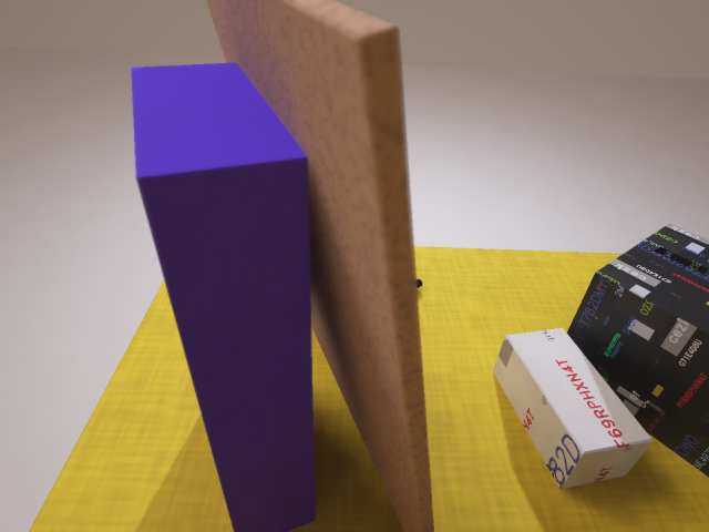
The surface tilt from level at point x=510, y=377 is 90°.
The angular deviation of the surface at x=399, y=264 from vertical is 0°.
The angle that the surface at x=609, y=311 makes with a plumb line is 0°.
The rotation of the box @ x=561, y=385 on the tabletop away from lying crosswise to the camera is 78°.
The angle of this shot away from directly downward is 53°.
